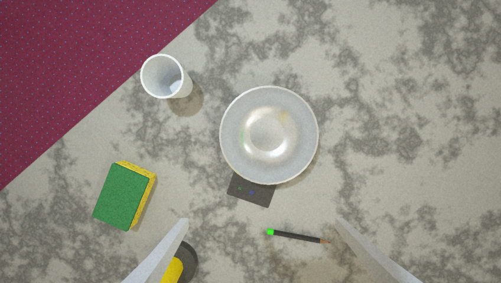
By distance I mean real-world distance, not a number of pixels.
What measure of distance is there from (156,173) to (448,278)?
0.604 metres

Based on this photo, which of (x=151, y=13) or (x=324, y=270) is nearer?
(x=324, y=270)

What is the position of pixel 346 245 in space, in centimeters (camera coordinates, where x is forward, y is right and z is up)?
(43.0, 18.7, -20.2)

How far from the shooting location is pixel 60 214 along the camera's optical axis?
440 mm

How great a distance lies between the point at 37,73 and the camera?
3.775 feet

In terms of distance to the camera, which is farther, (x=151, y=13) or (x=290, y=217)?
(x=151, y=13)

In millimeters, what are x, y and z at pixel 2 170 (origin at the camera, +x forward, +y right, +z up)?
(1203, -1350, -156)

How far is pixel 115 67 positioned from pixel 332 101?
1.162 meters

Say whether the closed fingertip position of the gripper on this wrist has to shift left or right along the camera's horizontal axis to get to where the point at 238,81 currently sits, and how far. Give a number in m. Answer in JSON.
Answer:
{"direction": "left", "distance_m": 0.031}

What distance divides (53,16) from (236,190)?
1403mm

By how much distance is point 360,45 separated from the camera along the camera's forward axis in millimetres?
396

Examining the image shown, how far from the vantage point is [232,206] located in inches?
16.90

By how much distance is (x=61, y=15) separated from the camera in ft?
3.676

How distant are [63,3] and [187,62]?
1221mm

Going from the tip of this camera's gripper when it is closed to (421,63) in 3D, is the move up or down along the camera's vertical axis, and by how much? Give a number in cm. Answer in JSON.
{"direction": "up", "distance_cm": 19.8}

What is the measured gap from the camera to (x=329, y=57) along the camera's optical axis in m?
0.399

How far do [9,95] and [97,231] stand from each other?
1279mm

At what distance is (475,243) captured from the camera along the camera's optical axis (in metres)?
0.423

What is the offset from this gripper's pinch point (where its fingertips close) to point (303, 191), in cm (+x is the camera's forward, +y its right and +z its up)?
(26.5, 9.3, -3.8)

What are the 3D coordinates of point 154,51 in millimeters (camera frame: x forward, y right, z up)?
(1125, -492, 456)

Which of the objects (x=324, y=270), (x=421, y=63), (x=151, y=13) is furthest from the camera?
(x=151, y=13)

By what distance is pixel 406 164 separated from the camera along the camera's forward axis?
413 millimetres

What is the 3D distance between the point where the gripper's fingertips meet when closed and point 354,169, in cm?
31.9

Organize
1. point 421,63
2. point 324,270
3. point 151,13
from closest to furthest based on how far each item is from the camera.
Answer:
point 421,63 → point 324,270 → point 151,13

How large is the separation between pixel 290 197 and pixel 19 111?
1.526 metres

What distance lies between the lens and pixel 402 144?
1.344 ft
